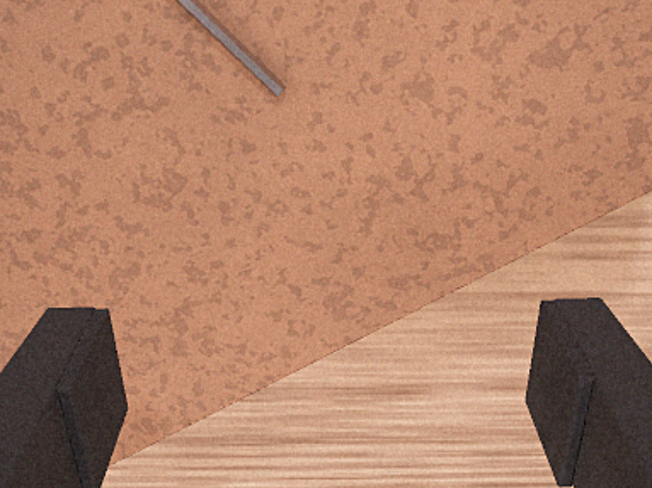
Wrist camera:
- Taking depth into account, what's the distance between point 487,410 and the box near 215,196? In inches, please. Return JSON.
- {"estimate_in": 7.1}
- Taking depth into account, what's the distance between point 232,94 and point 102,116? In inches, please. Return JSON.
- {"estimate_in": 1.1}
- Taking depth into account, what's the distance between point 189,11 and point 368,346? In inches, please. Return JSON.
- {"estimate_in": 6.5}
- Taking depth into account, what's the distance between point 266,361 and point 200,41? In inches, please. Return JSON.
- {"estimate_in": 3.0}
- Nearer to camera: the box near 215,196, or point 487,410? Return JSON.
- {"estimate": "box near 215,196"}
